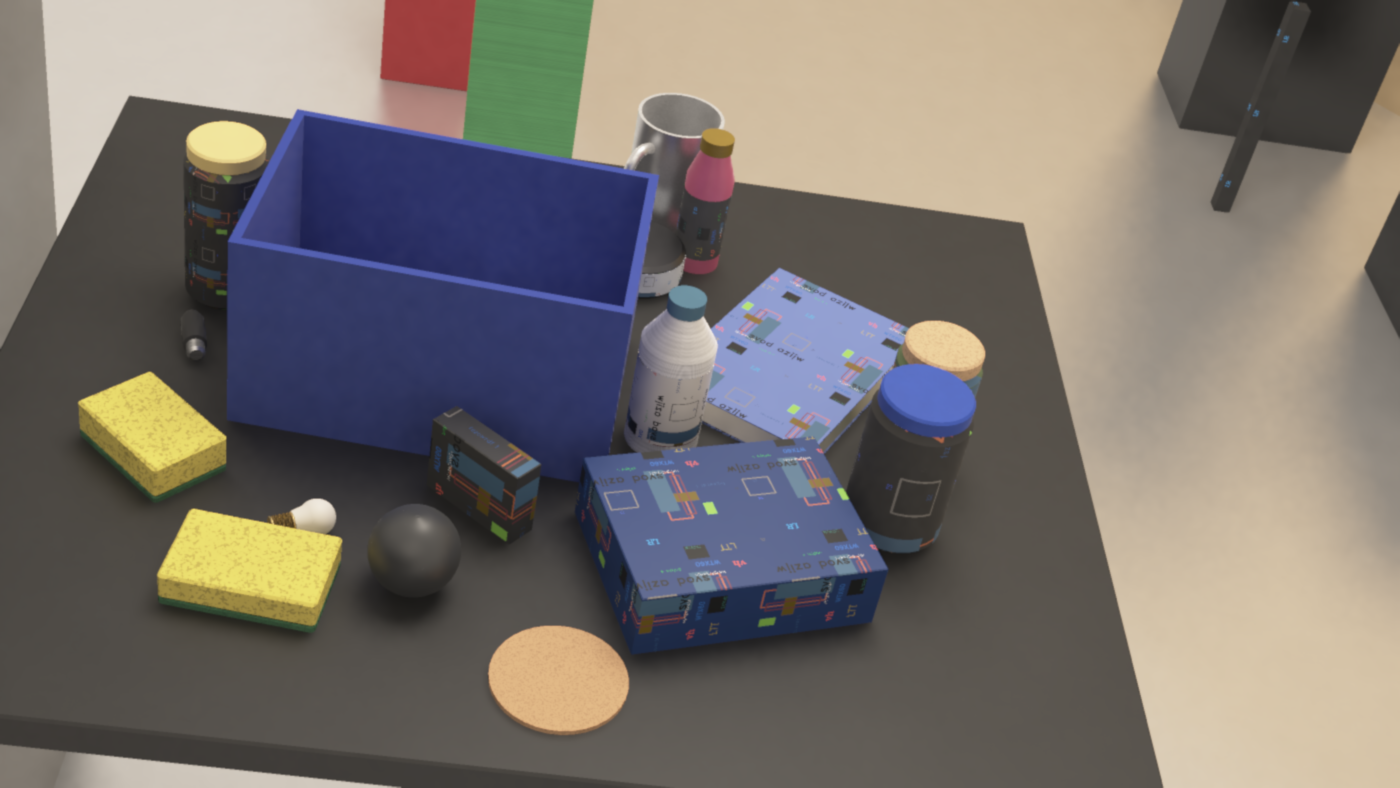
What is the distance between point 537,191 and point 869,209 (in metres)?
0.45

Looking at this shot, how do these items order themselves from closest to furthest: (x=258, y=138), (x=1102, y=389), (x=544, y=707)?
(x=544, y=707), (x=258, y=138), (x=1102, y=389)

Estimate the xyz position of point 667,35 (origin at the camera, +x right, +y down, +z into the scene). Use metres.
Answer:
(-0.071, -0.785, 4.004)

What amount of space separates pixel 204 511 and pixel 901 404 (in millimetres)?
516

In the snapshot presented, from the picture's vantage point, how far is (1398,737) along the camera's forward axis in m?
2.66

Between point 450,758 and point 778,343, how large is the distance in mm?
533

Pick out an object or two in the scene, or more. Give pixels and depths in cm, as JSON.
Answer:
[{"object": "jar", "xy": [911, 456], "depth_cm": 137.7}, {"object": "bottle", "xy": [706, 201], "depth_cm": 165.5}]

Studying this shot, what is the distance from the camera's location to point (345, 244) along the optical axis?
156.1 cm

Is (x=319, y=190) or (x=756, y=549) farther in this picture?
(x=319, y=190)

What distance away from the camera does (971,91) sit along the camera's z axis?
13.225 feet

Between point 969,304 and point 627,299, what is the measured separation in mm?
490

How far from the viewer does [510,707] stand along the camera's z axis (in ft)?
4.10

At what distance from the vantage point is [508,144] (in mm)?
2827

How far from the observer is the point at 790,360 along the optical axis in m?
1.58

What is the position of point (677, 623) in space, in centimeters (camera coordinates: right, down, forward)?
(-1.6, 16.4, 130.6)

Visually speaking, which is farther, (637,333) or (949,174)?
(949,174)

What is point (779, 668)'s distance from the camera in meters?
1.33

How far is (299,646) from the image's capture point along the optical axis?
4.160ft
